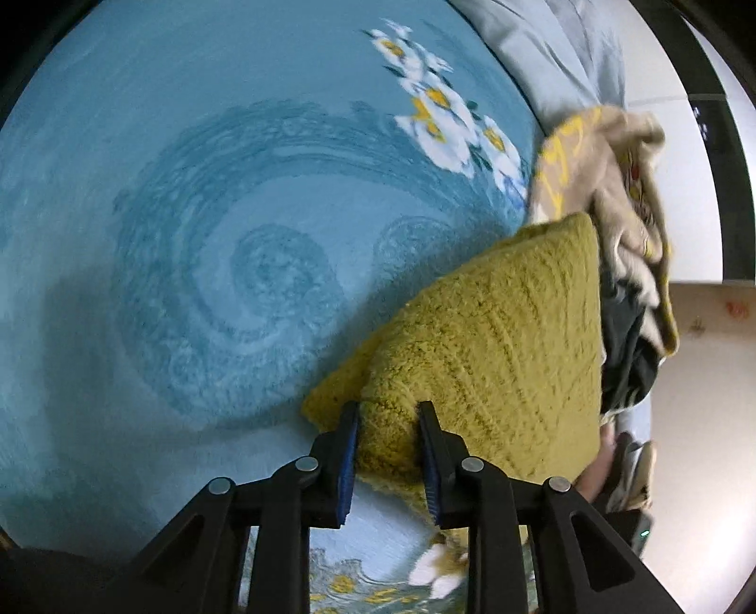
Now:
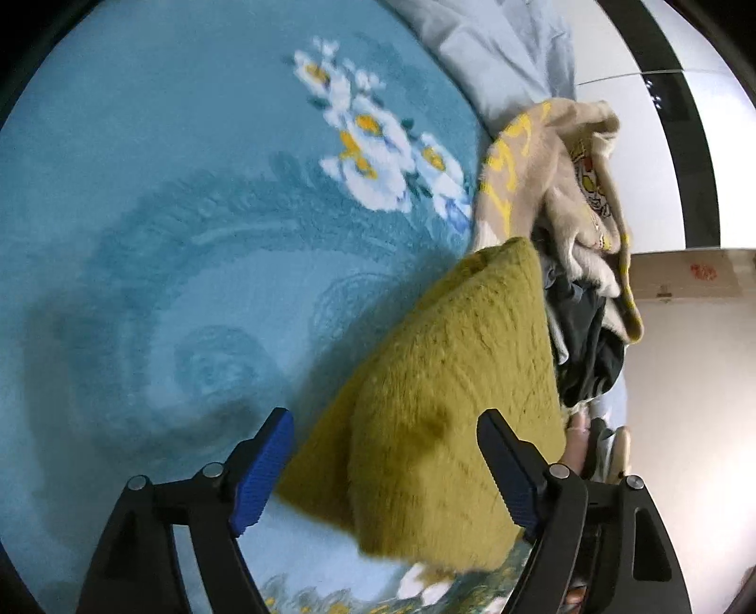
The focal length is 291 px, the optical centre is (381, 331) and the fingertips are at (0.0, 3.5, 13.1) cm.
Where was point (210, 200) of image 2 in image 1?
[294, 122]
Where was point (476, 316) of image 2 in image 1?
[525, 270]
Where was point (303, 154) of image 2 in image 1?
[380, 107]
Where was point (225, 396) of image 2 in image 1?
[278, 298]
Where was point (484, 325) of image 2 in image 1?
[532, 281]
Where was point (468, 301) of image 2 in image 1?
[520, 256]
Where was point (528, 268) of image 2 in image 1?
[586, 241]
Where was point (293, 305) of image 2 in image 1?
[360, 228]
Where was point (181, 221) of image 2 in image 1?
[265, 133]
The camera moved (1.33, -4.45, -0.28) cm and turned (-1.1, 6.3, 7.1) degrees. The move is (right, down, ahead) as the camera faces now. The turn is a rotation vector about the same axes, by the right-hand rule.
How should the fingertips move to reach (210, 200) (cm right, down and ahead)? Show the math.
Match in image 1: (294, 122)
Lens distortion: too large to triangulate
Estimated depth ≈ 12.5 cm
Right of the camera ≈ -9.3 cm
Down from the camera ≈ -7.1 cm
From the fingertips = (right, down, depth) - fingertips = (-9.3, -7.1, 12.5) - (0.0, 3.5, 13.1) = (-9.3, -10.6, -0.6) cm
Would closing now pinch that exact spot? no
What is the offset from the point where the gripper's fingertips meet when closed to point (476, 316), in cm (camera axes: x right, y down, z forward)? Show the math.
Match in image 1: (525, 270)
Lens distortion: too large to triangulate
Estimated depth ≈ 15.9 cm
Right of the camera ≈ 5.4 cm
Down from the camera ≈ -0.9 cm
From the fingertips = (right, down, depth) - fingertips = (5.4, -0.9, 15.9) - (0.0, 3.5, 13.1) = (5.4, -4.4, 2.8) cm
Would closing now pinch that exact spot? no
